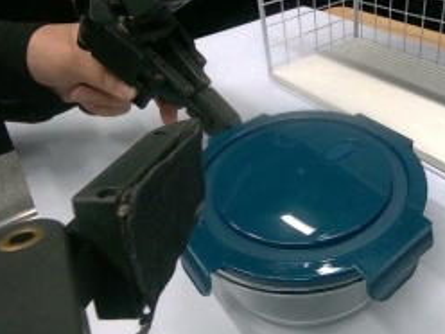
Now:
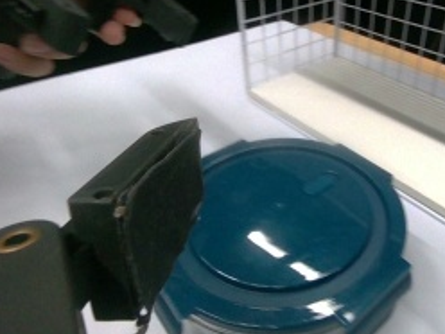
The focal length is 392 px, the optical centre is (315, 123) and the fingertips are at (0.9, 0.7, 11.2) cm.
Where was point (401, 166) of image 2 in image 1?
[422, 136]
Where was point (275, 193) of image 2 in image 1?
[296, 160]
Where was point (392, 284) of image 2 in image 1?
[412, 240]
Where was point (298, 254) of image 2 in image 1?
[319, 214]
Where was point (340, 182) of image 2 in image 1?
[360, 148]
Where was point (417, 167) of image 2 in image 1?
[439, 137]
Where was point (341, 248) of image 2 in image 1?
[362, 208]
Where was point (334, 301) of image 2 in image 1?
[355, 255]
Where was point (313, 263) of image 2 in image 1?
[334, 221]
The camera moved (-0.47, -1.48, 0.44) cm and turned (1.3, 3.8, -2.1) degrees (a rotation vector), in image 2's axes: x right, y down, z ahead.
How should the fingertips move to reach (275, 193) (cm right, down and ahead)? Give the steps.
Same point in image 1: (296, 160)
Lens distortion: small
With the camera's turn undone = (296, 160) rotated by (-1.3, -3.8, 2.1) degrees = (268, 168)
Parallax in y = 168 − 193 = -25 px
Pixels from centre = 168 − 123 = 45 px
Depth = (focal length × move down − pixels from centre × move ahead) ÷ parallax = (392 × (-1.48) − 45 × 0.44) ÷ (-25) = (-580.16 − 19.8) ÷ (-25) = -599.96 ÷ (-25) = 24.0 cm
Right of the camera = (x − centre x) × depth ÷ focal length = (275 − 315) × 24.0 ÷ 392 = -2.4 cm
Down from the camera = (y − centre y) × depth ÷ focal length = (193 − 123) × 24.0 ÷ 392 = 4.3 cm
Offset = (right, down, depth) − fingertips = (-2.4, 4.3, 24.0) − (0.9, 0.7, 11.2) = (-3.3, 3.6, 12.8) cm
Between the fingers? no
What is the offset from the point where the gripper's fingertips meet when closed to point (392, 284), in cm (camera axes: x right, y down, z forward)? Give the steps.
Same point in image 1: (412, 240)
Lens distortion: small
With the camera's turn undone = (412, 240) rotated by (-1.3, -3.8, 2.1) degrees = (381, 251)
Parallax in y = 251 − 284 = -33 px
Pixels from centre = 251 − 123 = 128 px
Depth = (focal length × move down − pixels from centre × move ahead) ÷ parallax = (392 × (-1.48) − 128 × 0.44) ÷ (-33) = (-580.16 − 56.32) ÷ (-33) = -636.48 ÷ (-33) = 19.3 cm
Right of the camera = (x − centre x) × depth ÷ focal length = (392 − 315) × 19.3 ÷ 392 = 3.8 cm
Down from the camera = (y − centre y) × depth ÷ focal length = (284 − 123) × 19.3 ÷ 392 = 7.9 cm
Offset = (right, down, depth) − fingertips = (3.8, 7.9, 19.3) − (0.9, 0.7, 11.2) = (2.9, 7.2, 8.1) cm
Between the fingers? no
